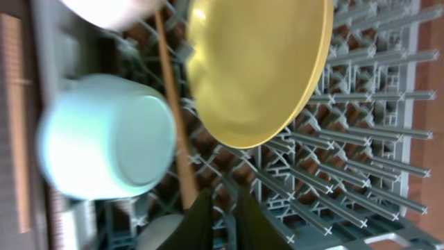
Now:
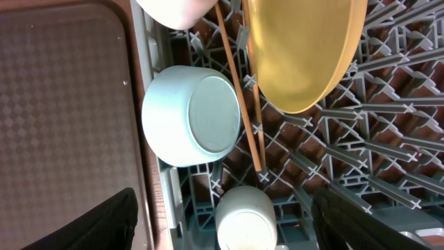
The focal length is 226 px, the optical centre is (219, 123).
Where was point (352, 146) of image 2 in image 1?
[279, 172]
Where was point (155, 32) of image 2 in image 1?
[77, 29]
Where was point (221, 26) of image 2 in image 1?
[160, 34]
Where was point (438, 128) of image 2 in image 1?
[345, 158]
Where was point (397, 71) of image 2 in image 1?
[321, 106]
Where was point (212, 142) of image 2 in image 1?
[139, 174]
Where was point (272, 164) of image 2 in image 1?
[203, 185]
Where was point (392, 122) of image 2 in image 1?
[313, 151]
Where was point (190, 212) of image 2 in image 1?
[104, 245]
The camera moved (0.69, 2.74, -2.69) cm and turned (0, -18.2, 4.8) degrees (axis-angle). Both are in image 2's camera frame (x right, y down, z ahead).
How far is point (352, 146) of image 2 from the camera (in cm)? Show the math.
Same point in image 1: (279, 172)
Lens distortion: small
Corrected for the turn = (279, 172) rotated by (0, 18.2, -4.8) degrees = (371, 170)
Shift in y = 170 - 146 = 24 px
Pixels from centre = 170 - 123 = 47 px
Depth = (focal length × move down - pixels from centre × move ahead) / shift = (226 × 2.74 - 47 × (-2.69)) / 24 = (619.24 - (-126.43)) / 24 = 745.67 / 24 = 31.1 cm
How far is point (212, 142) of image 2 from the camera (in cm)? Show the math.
Same point in image 1: (139, 174)
Lens distortion: small
Corrected for the turn = (139, 174) rotated by (0, 18.2, -4.8) degrees = (218, 174)
Shift in y = 174 - 142 = 32 px
Pixels from centre = 174 - 123 = 51 px
Depth = (focal length × move down - pixels from centre × move ahead) / shift = (226 × 2.74 - 51 × (-2.69)) / 32 = (619.24 - (-137.19)) / 32 = 756.43 / 32 = 23.6 cm
